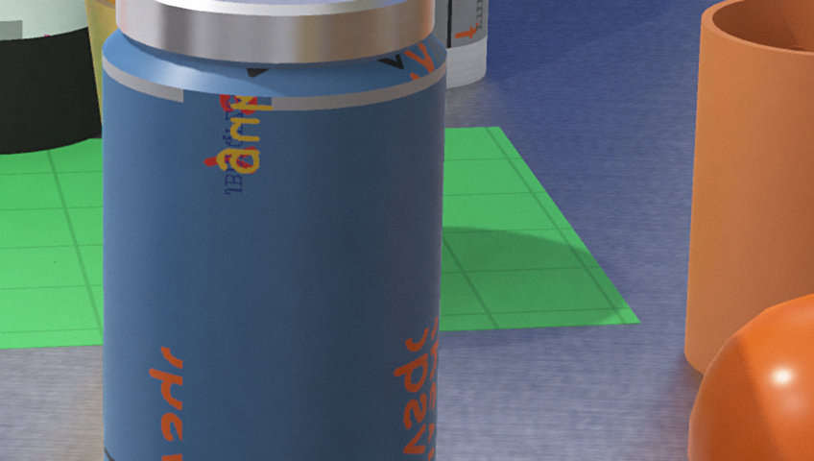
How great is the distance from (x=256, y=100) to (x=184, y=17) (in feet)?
0.082

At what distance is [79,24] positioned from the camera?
119.5 cm

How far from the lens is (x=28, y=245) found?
1102 mm

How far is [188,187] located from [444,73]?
6.8cm

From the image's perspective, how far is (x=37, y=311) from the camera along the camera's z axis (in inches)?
41.08

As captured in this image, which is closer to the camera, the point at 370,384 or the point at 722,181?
the point at 370,384

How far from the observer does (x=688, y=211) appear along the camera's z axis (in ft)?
3.777

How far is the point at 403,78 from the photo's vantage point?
0.808 metres

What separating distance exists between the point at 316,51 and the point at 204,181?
0.039 m

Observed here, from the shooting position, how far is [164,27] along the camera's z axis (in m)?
0.801

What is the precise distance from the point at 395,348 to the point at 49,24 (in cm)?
38.9

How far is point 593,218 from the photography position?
114.2 centimetres

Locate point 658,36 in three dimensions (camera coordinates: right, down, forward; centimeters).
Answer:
(9.7, -7.4, 136.0)

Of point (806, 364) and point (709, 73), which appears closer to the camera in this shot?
point (806, 364)

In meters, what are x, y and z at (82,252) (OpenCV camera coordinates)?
(-0.101, 0.007, 1.097)

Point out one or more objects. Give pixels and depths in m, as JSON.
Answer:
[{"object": "mug", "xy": [751, 169], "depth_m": 0.976}]

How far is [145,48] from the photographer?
811mm
